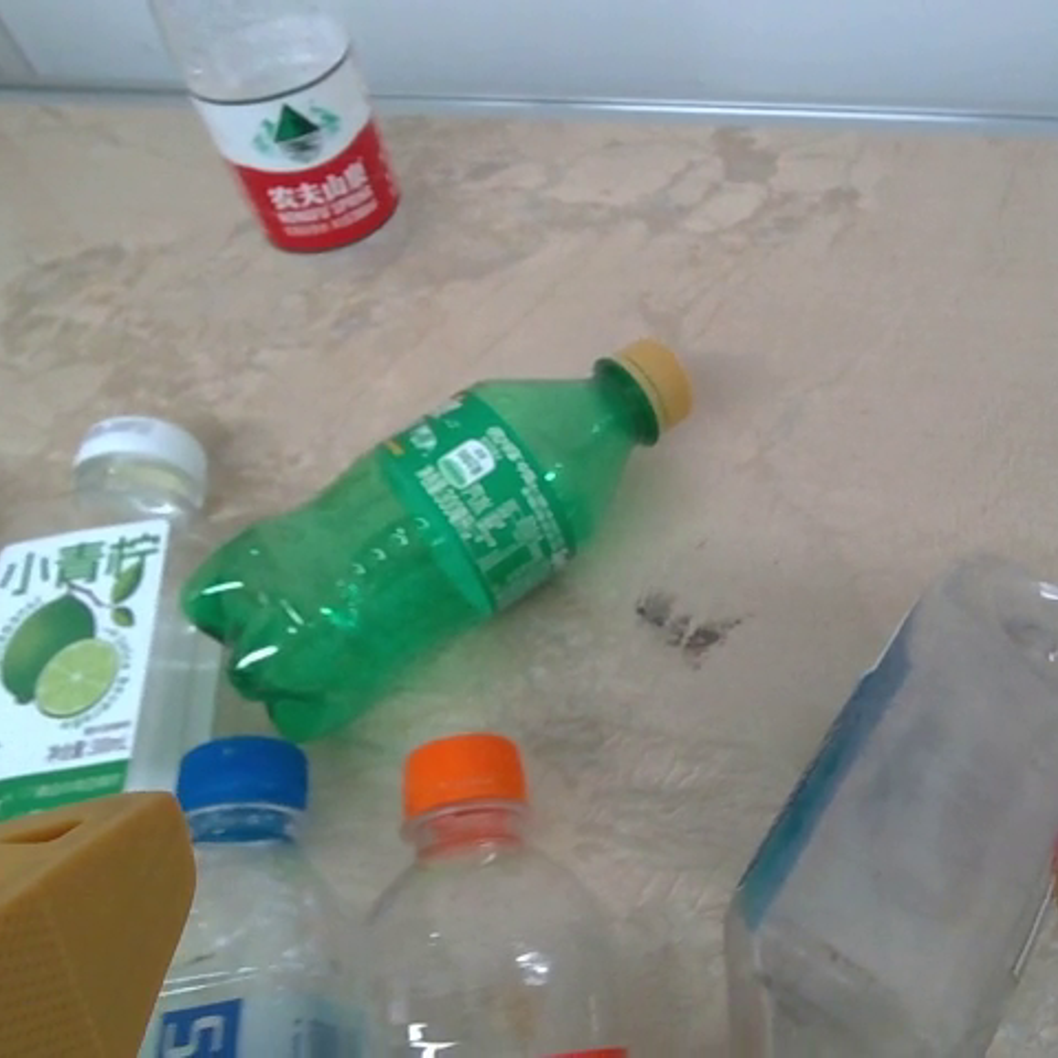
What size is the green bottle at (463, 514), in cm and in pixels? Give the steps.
Actual size ~ 15.7 cm
Opposite edges: (229, 671), (682, 369)
Size in the image = sqrt((682 - 229)**2 + (671 - 369)**2) = 544 px
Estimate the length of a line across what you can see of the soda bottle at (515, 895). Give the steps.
Actual size ~ 4.7 cm
Opposite edges: (382, 895), (589, 895)
Size in the image = 589 - 382 = 207 px
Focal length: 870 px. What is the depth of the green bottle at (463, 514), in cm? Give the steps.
Distance = focal length * actual size / size in the image = 870 * 15.7 / 544 = 25.1 cm
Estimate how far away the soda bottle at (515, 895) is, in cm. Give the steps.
Distance = focal length * actual size / size in the image = 870 * 4.7 / 207 = 19.8 cm
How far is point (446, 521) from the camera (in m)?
0.233
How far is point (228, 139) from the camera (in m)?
0.319
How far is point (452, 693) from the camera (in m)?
0.265
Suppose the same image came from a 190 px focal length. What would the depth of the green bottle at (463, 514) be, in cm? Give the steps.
Distance = focal length * actual size / size in the image = 190 * 15.7 / 544 = 5.5 cm
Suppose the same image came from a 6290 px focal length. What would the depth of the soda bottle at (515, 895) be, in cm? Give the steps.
Distance = focal length * actual size / size in the image = 6290 * 4.7 / 207 = 142.8 cm
